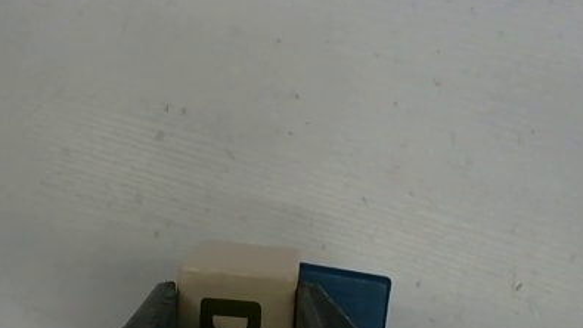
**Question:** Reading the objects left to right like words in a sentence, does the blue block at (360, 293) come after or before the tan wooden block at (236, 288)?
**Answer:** after

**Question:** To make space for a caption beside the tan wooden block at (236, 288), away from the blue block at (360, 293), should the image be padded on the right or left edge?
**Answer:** left

